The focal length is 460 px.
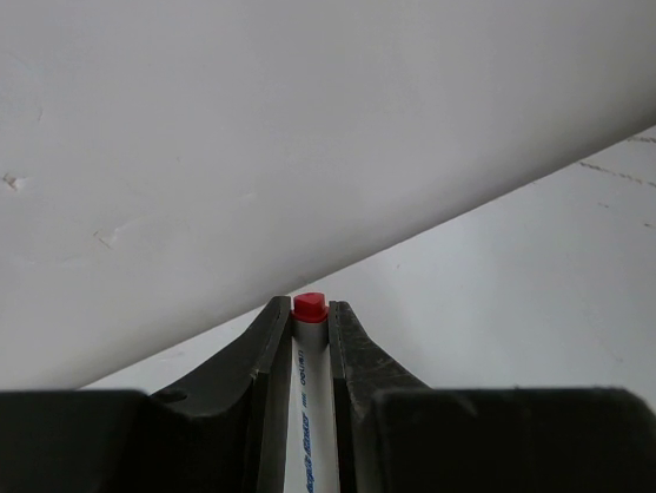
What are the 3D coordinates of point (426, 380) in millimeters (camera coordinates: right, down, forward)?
(61, 82, 281)

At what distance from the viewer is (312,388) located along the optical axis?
0.492ft

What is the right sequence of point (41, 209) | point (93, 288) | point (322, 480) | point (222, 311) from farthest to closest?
point (222, 311)
point (93, 288)
point (41, 209)
point (322, 480)

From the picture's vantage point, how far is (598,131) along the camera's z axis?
0.316m

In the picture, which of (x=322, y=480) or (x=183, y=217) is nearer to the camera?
(x=322, y=480)

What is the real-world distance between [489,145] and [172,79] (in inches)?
7.89

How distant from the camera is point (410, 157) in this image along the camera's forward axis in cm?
29.8

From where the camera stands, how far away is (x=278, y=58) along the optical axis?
22.7 centimetres

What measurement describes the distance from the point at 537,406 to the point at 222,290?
336 mm

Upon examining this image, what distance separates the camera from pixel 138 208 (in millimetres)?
275

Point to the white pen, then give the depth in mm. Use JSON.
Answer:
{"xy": [309, 441], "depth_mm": 156}

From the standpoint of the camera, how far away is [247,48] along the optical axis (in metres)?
0.220

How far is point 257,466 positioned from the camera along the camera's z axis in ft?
0.242

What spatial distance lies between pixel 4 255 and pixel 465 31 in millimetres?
294

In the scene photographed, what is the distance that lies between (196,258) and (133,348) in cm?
11.9

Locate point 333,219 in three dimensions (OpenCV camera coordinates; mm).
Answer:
(4, -18, 324)

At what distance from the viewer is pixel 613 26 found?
259mm

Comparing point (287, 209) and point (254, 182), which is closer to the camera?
point (254, 182)
